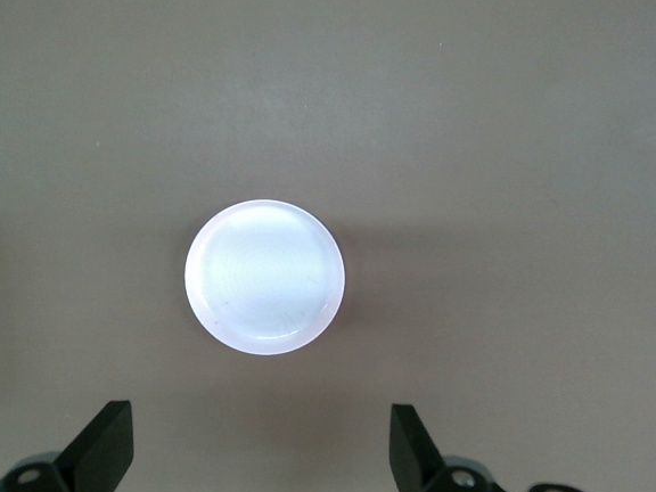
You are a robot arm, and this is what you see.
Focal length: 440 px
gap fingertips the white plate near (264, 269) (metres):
0.367
